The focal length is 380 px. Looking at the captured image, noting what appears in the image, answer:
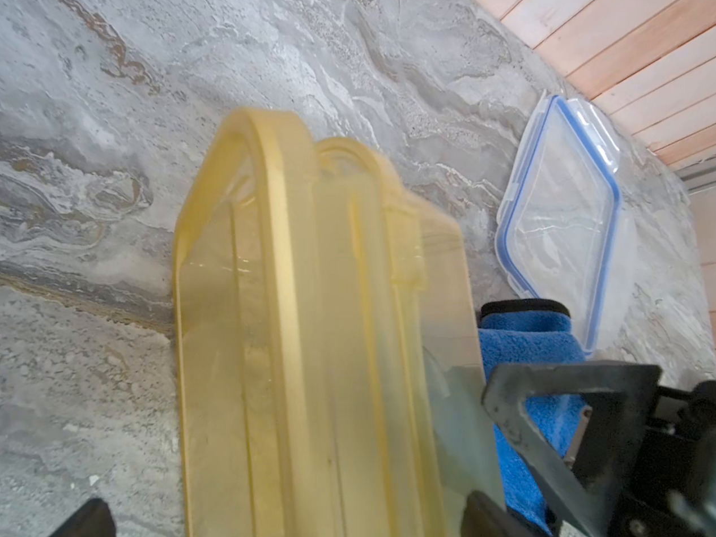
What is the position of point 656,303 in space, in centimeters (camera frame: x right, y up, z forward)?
(34.7, -4.2, 52.7)

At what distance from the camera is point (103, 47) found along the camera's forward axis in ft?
0.572

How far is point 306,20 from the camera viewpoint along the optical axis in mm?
265

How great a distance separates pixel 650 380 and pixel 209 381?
176mm

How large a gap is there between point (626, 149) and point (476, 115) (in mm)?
317

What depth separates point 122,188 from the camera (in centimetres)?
16.6

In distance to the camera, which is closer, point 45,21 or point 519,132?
point 45,21

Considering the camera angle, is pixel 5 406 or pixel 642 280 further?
pixel 642 280

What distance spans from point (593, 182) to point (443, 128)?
24.1 cm

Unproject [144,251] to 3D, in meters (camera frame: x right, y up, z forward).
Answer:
(-0.101, 0.008, 0.166)

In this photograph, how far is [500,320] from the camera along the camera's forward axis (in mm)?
292

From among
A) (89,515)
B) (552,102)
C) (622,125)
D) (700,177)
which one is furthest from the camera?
(700,177)

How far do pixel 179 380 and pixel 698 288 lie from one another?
0.723 m

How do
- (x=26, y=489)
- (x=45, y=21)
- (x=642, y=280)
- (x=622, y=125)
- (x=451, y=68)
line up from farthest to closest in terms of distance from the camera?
(x=622, y=125)
(x=642, y=280)
(x=451, y=68)
(x=45, y=21)
(x=26, y=489)

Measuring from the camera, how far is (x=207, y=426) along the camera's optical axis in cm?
16.4

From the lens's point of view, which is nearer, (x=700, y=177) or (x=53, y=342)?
(x=53, y=342)

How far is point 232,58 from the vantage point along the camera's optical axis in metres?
0.221

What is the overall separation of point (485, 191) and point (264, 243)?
298mm

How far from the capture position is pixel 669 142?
0.692 metres

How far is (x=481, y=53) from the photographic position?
39.8 centimetres

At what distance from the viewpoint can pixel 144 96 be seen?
0.182 metres

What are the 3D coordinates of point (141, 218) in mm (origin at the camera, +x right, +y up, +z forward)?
(-104, 22, 168)

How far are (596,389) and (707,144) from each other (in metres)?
0.739
